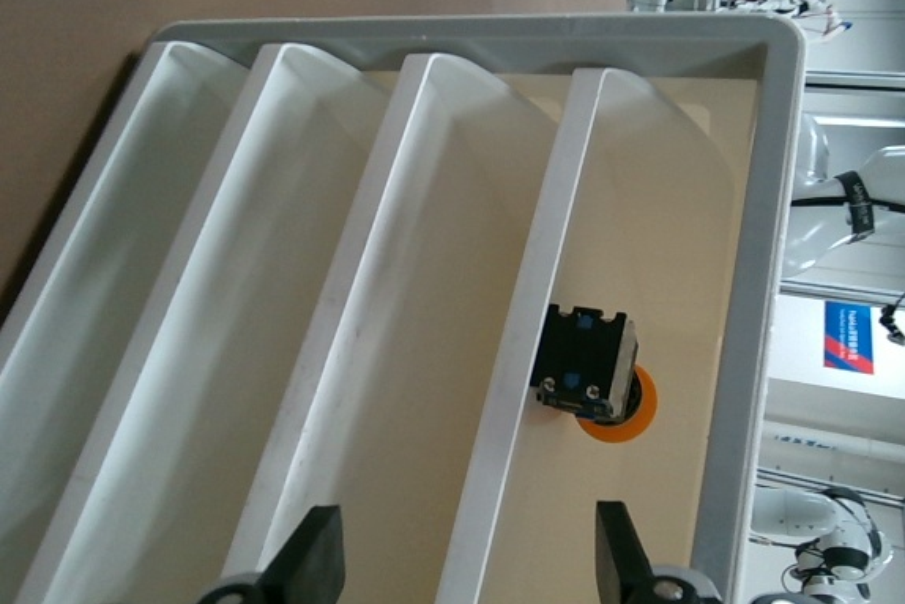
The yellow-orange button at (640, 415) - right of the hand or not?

Yes.

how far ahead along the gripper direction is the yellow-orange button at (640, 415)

73 millimetres.

